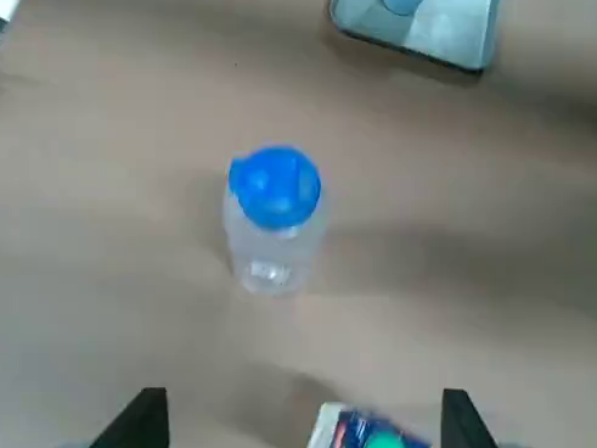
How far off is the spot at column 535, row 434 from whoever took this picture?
53.4 cm.
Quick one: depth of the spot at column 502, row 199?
63.5 cm.
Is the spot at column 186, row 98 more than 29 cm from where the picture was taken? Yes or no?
Yes.
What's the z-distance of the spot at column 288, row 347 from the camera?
55.0 cm.
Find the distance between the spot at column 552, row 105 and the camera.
69.3 cm.
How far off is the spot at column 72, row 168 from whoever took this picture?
60.5 cm.
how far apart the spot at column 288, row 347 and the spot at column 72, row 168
34.6 cm.
